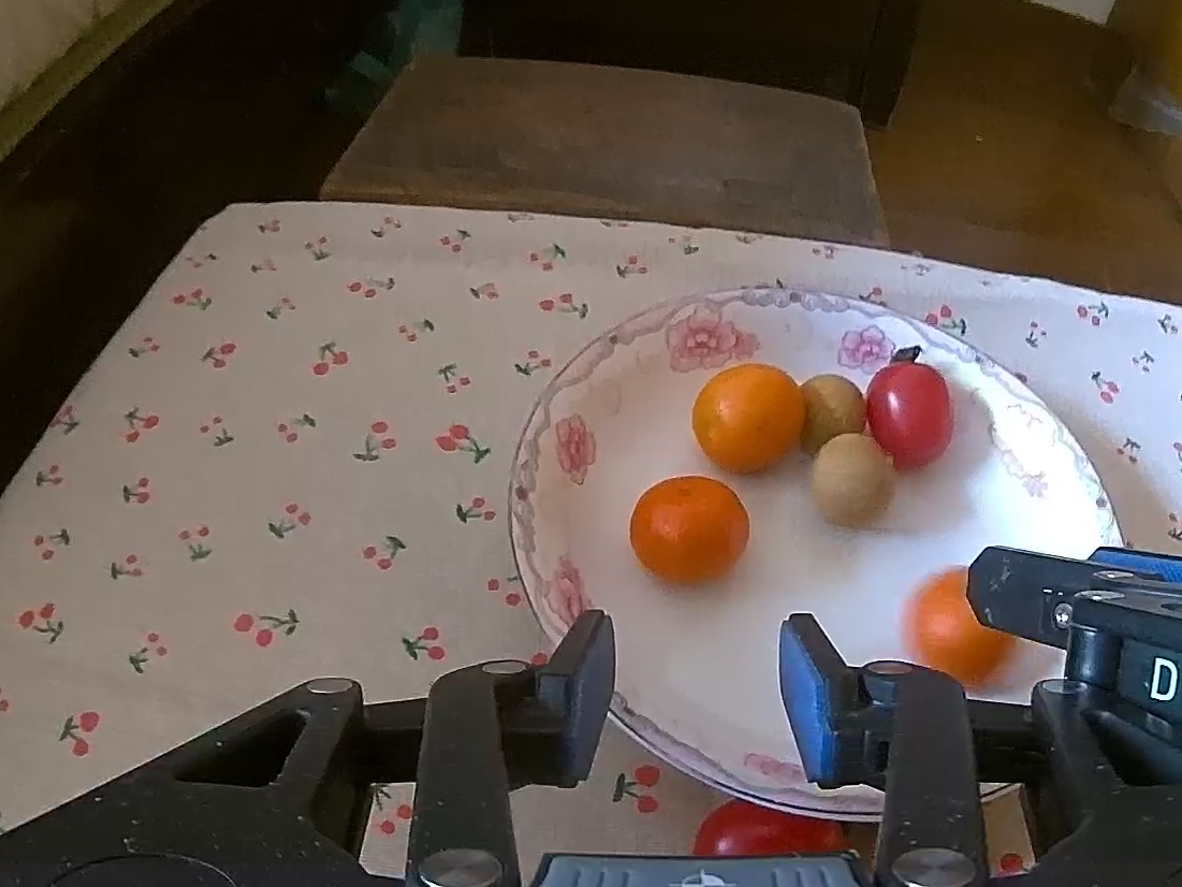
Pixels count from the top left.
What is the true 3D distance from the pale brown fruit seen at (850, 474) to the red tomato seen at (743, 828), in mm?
112 mm
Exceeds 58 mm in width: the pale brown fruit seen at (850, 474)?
no
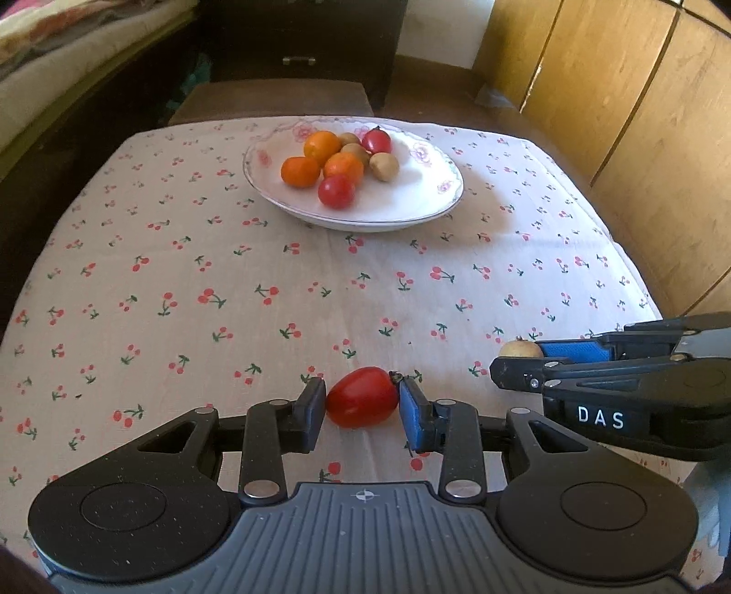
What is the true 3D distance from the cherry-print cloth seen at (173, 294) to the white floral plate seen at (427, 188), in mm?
229 mm
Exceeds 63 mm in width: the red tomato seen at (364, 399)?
no
